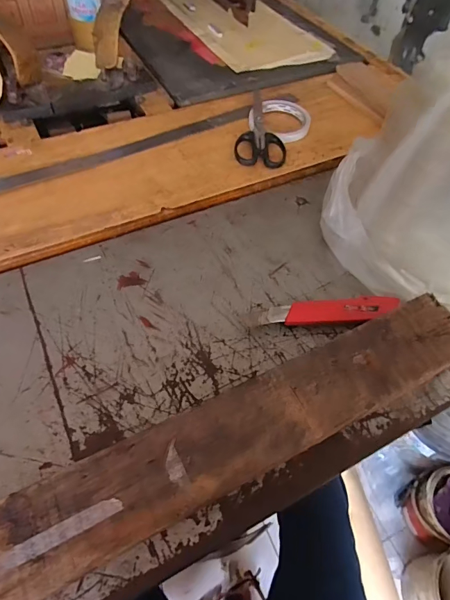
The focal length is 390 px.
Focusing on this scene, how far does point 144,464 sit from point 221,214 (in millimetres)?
333

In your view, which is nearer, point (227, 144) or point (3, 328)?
point (3, 328)

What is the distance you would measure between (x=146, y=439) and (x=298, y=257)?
0.283 m

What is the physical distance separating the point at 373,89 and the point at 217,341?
56.0 centimetres

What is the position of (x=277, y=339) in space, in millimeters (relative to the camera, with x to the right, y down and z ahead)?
(56, 42, 415)

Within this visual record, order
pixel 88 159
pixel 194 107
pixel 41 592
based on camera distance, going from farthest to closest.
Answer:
pixel 194 107 > pixel 88 159 > pixel 41 592

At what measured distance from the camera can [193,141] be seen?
58.8cm

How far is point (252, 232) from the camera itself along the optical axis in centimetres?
50.2

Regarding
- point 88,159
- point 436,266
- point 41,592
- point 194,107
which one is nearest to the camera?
point 41,592

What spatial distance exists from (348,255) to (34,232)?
0.376 metres

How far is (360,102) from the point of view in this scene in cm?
66.9

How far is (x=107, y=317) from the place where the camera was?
420 mm

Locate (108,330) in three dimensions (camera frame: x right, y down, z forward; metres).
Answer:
(-0.122, 0.032, 0.410)

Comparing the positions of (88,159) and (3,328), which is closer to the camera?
(3,328)

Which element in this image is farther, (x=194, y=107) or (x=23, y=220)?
(x=194, y=107)

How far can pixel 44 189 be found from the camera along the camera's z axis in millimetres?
517

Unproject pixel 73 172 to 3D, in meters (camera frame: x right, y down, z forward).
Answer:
(-0.210, -0.176, 0.540)

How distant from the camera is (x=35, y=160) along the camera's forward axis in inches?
21.75

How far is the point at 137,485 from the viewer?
28.4cm

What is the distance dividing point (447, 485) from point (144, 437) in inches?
41.99

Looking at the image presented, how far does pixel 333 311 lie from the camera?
418mm

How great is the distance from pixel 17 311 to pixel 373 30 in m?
1.484

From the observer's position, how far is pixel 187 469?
0.962ft
